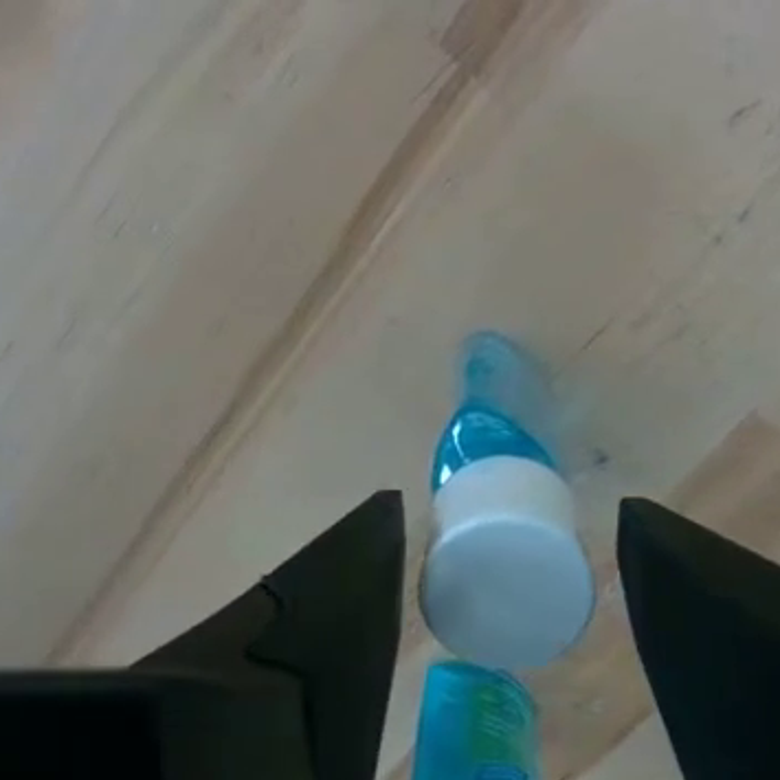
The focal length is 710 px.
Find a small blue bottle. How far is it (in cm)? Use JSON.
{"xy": [477, 732], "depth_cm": 18.6}
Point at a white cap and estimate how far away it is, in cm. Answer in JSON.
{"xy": [508, 576], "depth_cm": 9.0}
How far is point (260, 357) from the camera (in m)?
0.180
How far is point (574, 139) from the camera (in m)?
0.159
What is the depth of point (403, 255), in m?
0.170
